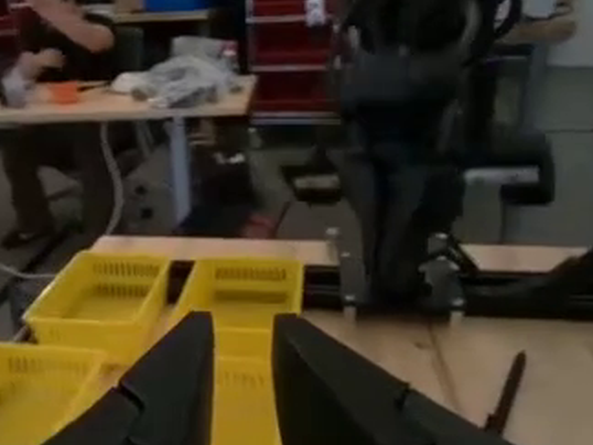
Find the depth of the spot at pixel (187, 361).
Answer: Looks like 8.1 centimetres.
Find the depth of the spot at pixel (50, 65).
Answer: Looks like 231.2 centimetres.
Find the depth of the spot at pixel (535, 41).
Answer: Looks like 223.0 centimetres.
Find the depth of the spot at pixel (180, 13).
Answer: Looks like 367.4 centimetres.
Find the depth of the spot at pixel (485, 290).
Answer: Looks like 65.4 centimetres.
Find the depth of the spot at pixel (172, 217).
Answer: Looks like 276.8 centimetres.
